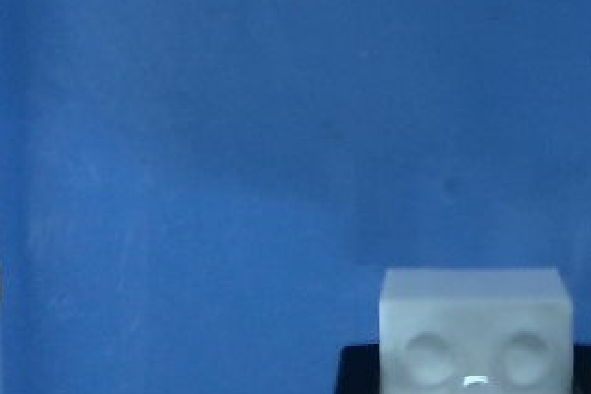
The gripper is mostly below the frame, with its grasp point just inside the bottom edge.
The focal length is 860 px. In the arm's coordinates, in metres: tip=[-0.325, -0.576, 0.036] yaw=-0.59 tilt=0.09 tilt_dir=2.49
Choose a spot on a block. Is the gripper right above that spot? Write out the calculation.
Block: at (477, 343)
Spot straight below the gripper: (484, 303)
Gap right in the image ≈ 0.000 m
Gap up in the image ≈ 0.018 m (measured in the arm's xy plane; from this camera angle, the point appears below the landing spot)
Image right, in the arm's axes = (cos(yaw), sin(yaw)) = (cos(-0.59), sin(-0.59)) = (0.831, -0.556)
Image up, in the arm's axes = (-sin(yaw), cos(yaw)) = (0.556, 0.831)
Move = gap right × image right + gap up × image up = 0.000 × (0.831, -0.556) + 0.018 × (0.556, 0.831) = (0.010, 0.015) m
Goal = tip + move = (-0.325, -0.576) + (0.010, 0.015) = (-0.315, -0.561) m
Distance to move = √(0.010² + 0.015²) = 0.018 m
Lined up (within 0.02 m)? 0.018 < 0.02, so yes
